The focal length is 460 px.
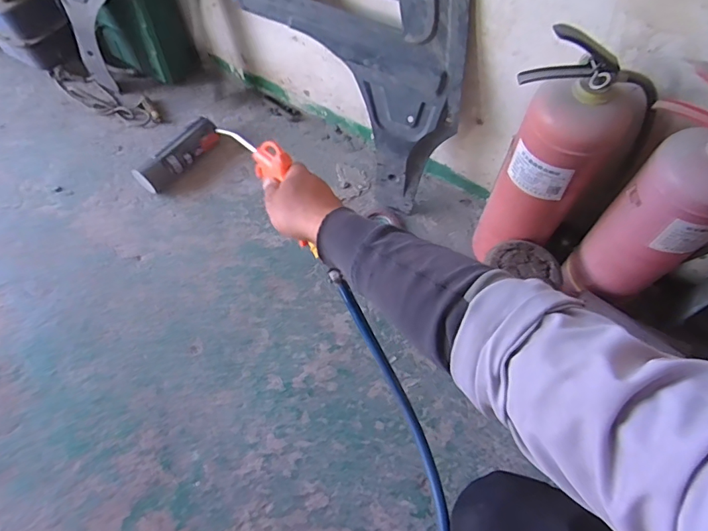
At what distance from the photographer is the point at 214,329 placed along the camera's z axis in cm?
84.8

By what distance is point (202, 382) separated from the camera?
80.0 centimetres

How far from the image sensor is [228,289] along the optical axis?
0.885m

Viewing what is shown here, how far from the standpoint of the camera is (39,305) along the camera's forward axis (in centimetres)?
87.6

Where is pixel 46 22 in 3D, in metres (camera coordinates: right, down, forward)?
(-0.724, -0.571, 1.094)

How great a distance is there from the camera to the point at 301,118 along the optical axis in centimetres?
110.7

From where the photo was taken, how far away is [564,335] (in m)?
0.321

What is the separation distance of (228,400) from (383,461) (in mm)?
281

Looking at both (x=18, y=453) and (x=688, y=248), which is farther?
(x=18, y=453)

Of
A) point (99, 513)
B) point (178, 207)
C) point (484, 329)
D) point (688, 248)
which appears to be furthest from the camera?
point (178, 207)

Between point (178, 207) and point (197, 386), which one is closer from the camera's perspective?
point (197, 386)

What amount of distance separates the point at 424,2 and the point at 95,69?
850 millimetres

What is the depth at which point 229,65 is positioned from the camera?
112.0 cm

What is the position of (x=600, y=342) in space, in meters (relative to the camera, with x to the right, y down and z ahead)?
(0.160, 0.050, 0.293)

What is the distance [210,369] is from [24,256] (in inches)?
18.40

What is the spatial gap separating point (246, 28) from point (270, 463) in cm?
87.2

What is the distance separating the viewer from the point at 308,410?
0.785 meters

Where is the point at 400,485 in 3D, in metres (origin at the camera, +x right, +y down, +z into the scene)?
(0.075, 0.351, 0.727)

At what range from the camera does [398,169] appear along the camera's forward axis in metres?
0.873

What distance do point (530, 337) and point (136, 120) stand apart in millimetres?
1069

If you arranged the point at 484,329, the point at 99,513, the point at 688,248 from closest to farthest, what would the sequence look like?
the point at 484,329
the point at 688,248
the point at 99,513

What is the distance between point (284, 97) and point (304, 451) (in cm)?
79.7
